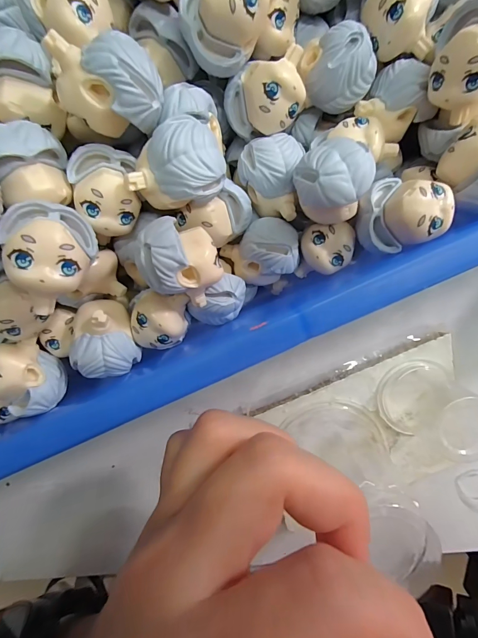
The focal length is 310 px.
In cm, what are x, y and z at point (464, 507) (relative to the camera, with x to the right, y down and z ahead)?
(12.8, 10.6, 17.8)

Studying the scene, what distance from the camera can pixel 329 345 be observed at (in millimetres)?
162

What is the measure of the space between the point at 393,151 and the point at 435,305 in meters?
0.085

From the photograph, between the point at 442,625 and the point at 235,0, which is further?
the point at 442,625

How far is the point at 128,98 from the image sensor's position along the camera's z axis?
8.4 cm

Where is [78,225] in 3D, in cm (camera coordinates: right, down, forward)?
(-4.8, -2.8, 9.3)

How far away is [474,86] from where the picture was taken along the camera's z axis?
9.1cm

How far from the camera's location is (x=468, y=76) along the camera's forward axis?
0.296 ft

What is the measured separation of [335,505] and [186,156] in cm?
9.9

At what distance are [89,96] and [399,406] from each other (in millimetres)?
177

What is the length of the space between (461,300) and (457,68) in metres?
0.108

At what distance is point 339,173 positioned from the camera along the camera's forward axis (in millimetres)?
91

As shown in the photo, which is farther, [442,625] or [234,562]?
[442,625]

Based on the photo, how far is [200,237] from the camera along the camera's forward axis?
3.81 inches

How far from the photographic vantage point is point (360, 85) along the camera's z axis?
0.106 m

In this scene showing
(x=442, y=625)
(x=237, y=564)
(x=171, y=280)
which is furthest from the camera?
(x=442, y=625)

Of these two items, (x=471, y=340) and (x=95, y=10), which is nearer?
(x=95, y=10)

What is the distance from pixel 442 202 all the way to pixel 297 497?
94 mm

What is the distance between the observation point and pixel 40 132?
8.9cm

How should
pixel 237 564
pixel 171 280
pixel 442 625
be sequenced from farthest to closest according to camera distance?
1. pixel 442 625
2. pixel 171 280
3. pixel 237 564

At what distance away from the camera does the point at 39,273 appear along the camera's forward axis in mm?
79

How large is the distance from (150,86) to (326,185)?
0.182 ft

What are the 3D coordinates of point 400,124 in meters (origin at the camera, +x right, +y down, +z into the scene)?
(0.058, -0.070, 0.113)
